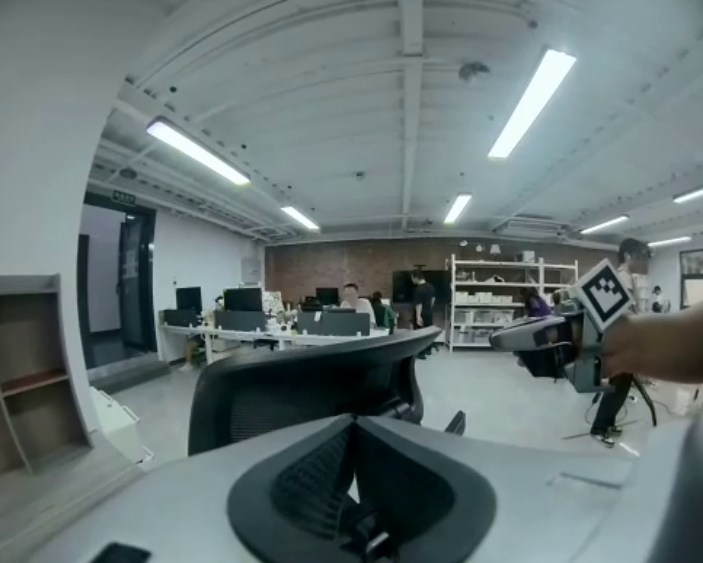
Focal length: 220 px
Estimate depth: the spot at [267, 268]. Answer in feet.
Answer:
Roughly 18.4 ft.
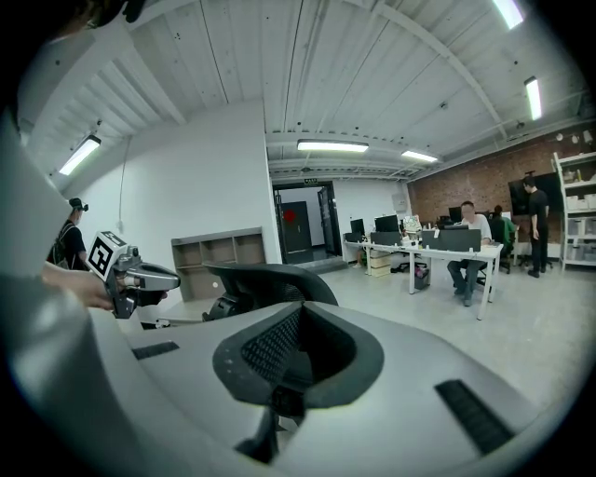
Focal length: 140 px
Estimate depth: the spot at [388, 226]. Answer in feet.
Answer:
Roughly 7.9 ft.
